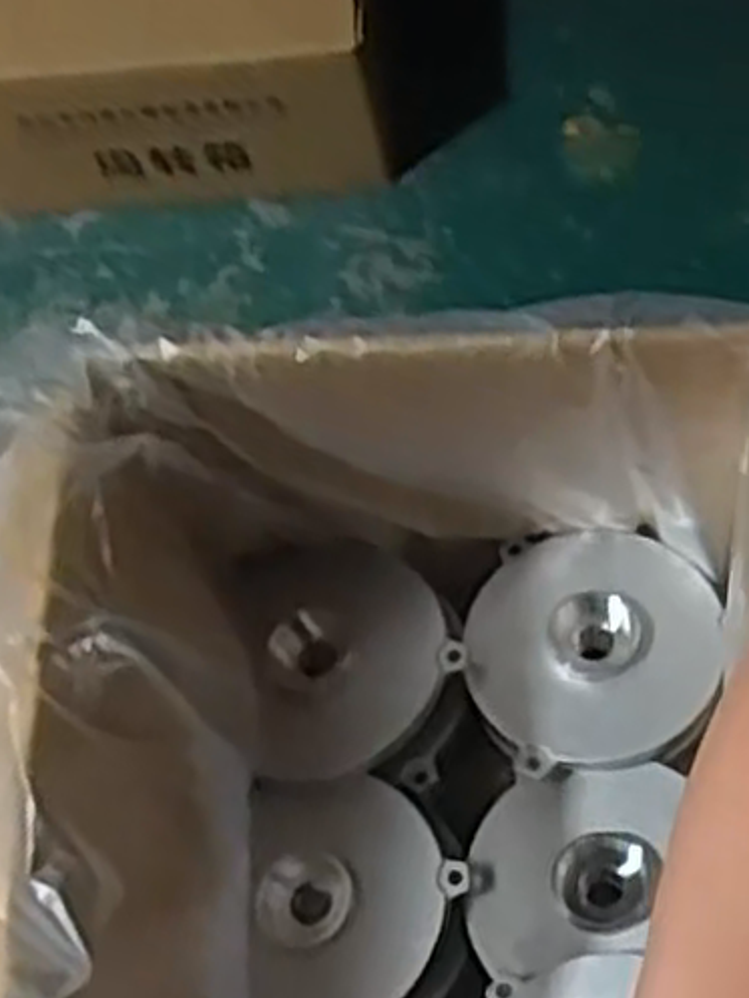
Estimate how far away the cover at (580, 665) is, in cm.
61.5
